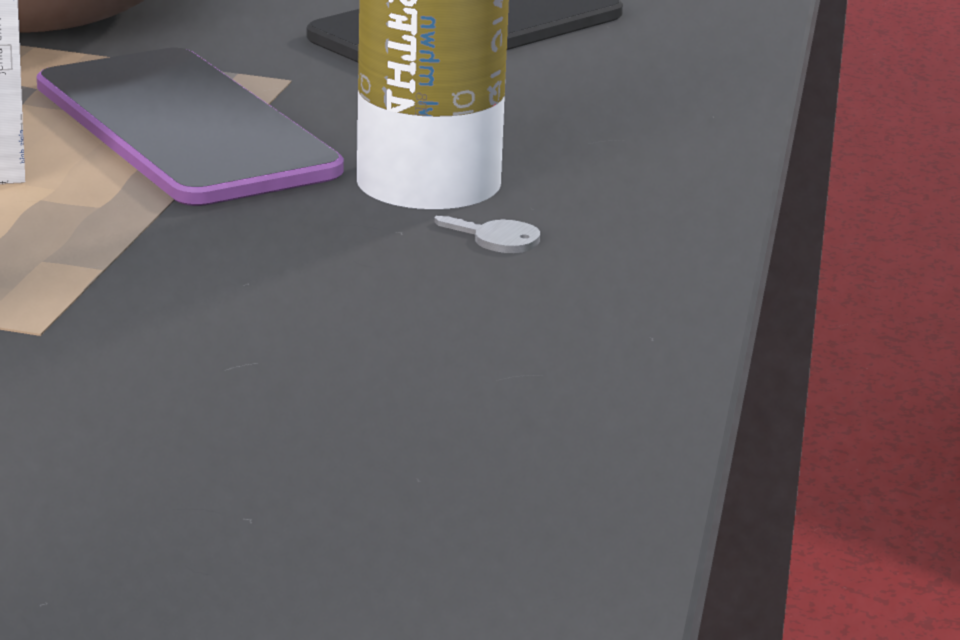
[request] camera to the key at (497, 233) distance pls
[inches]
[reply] 40
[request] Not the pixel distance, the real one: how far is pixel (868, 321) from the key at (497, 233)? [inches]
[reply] 77
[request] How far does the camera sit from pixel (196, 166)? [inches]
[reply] 41
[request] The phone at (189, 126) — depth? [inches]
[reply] 43
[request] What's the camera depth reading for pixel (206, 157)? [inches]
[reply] 42
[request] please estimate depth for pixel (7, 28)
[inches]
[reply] 40
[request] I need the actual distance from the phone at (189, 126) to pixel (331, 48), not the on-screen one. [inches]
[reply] 5
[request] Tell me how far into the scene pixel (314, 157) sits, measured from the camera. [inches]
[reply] 42
